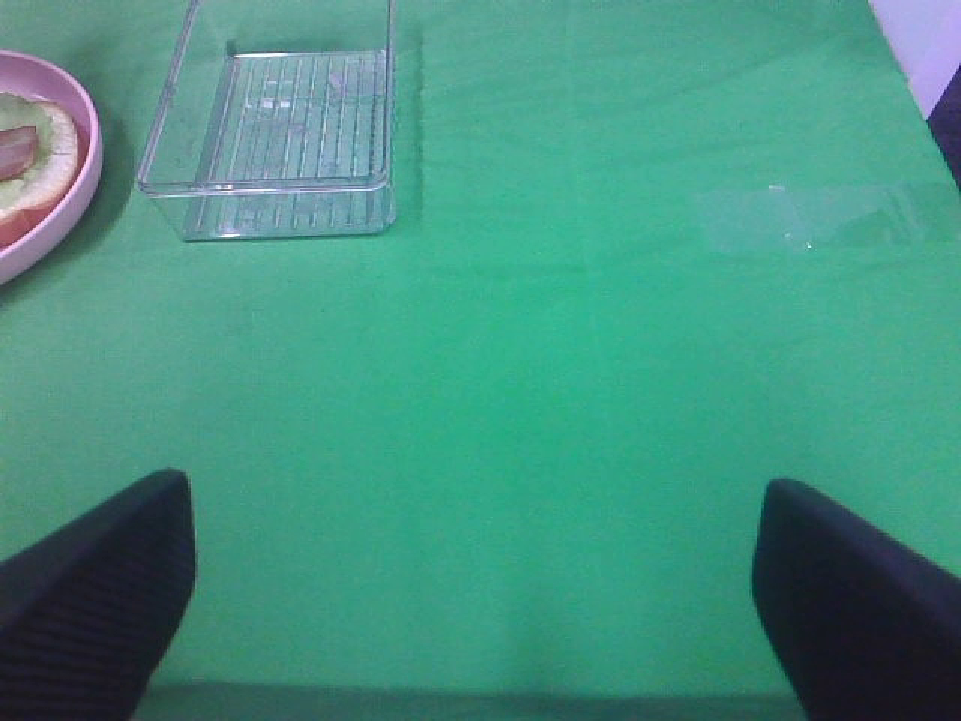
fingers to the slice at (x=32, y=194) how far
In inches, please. About 16.1 in straight-line.
